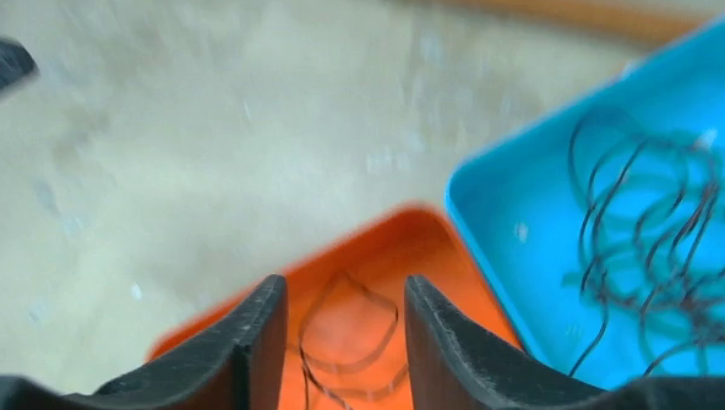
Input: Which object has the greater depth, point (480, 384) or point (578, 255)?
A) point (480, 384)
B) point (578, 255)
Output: B)
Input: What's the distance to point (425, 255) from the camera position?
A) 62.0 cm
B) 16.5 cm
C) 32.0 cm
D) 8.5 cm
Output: C)
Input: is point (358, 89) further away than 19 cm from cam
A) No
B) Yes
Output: B)
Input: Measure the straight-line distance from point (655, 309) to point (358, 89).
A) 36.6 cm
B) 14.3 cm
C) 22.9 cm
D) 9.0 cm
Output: C)
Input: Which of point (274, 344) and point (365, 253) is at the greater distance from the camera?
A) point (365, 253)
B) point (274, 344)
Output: A)
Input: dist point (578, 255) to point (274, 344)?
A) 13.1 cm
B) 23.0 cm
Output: B)
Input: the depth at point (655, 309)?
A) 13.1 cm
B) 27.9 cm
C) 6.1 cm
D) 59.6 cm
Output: B)
